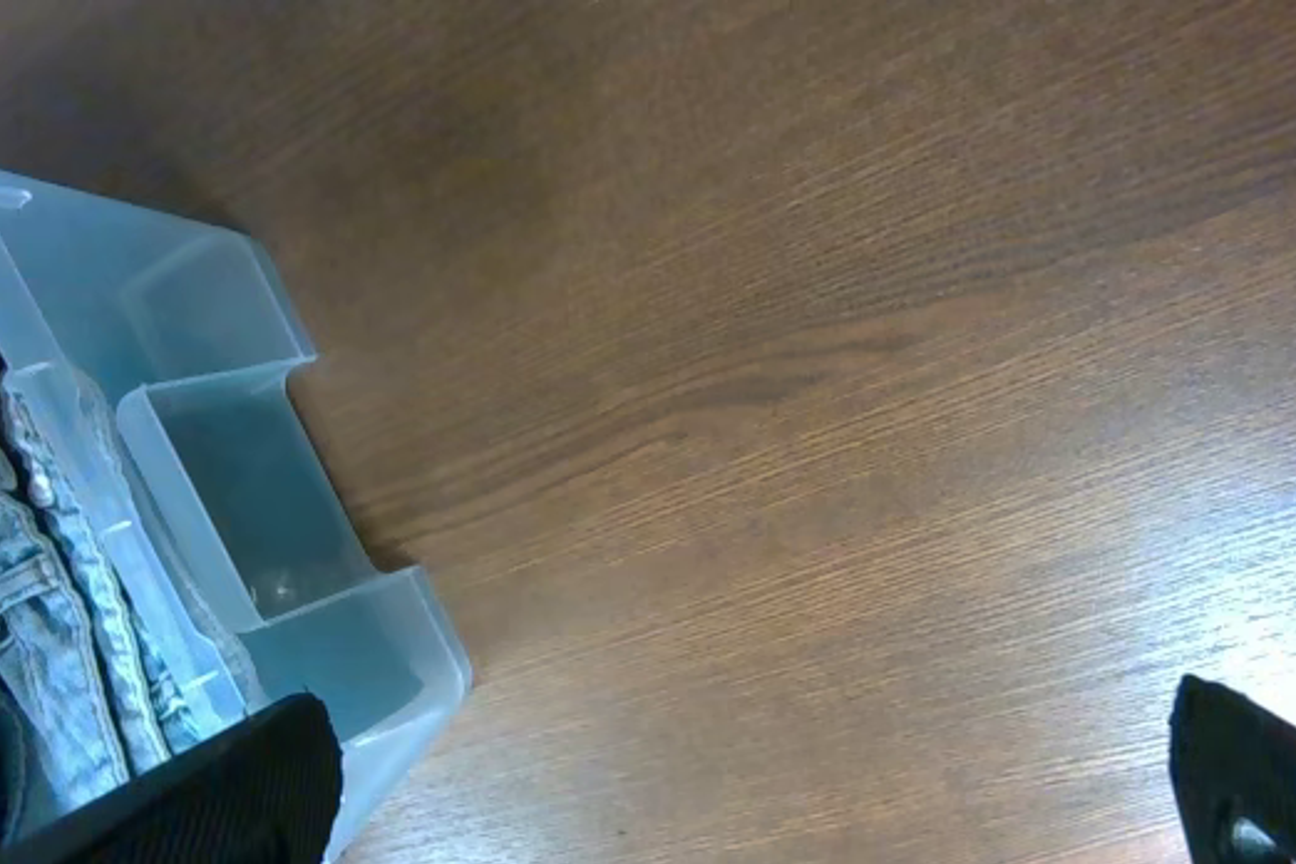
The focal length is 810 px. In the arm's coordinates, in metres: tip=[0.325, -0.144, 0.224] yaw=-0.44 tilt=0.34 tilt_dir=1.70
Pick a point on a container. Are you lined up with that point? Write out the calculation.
Container: at (189, 381)
Spot straight below the gripper: (833, 449)
Gap right in the image ≈ -0.235 m
Gap up in the image ≈ 0.027 m
Image right, in the arm's axes = (cos(yaw), sin(yaw)) = (cos(-0.44), sin(-0.44)) = (0.905, -0.426)
Image up, in the arm's axes = (-sin(yaw), cos(yaw)) = (0.426, 0.905)
Move = gap right × image right + gap up × image up = -0.235 × (0.905, -0.426) + 0.027 × (0.426, 0.905) = (-0.201, 0.125) m
Goal = tip + move = (0.325, -0.144) + (-0.201, 0.125) = (0.124, -0.019) m
Distance to move = √((-0.201)² + 0.125²) = 0.237 m
Lined up (within 0.02 m)? 0.237 ≥ 0.02, so no
